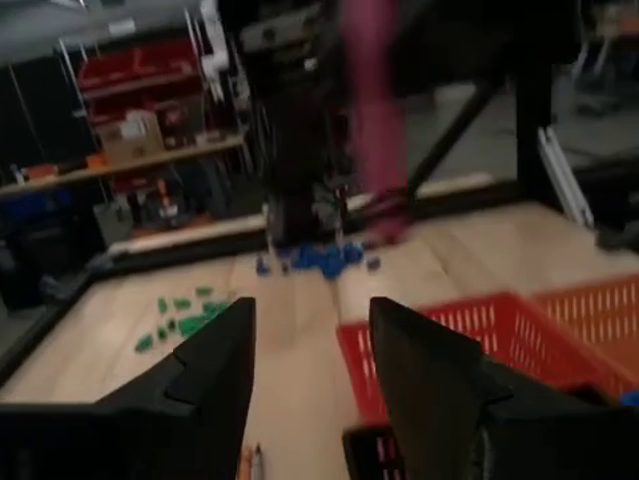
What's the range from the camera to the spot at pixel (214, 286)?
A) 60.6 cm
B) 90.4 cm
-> A
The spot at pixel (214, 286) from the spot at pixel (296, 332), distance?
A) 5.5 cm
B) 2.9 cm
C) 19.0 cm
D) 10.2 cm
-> C
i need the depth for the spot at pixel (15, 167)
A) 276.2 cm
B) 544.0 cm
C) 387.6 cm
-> A
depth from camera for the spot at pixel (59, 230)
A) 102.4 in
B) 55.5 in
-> A
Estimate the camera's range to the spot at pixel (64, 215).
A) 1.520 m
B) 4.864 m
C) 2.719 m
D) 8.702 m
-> C
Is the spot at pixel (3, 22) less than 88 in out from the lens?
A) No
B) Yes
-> A
